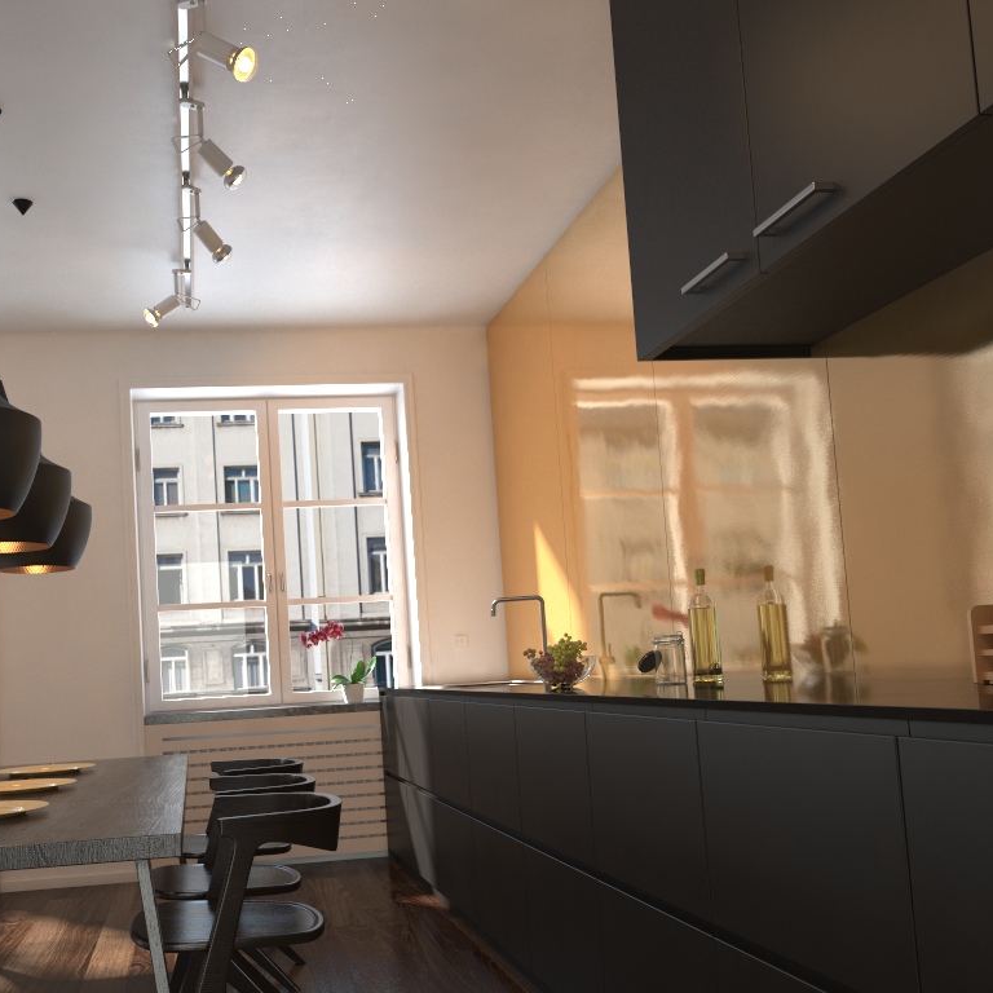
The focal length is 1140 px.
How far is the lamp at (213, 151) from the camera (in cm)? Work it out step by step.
Edges: (179, 101), (237, 188)
Real span ≈ 32.2 cm
Span in pixels = √((237 − 179)² + (188 − 101)²) = 105 px
Depth = focal length × real span ÷ span in pixels = 1140 × 32.2 ÷ 105 = 349.6 cm
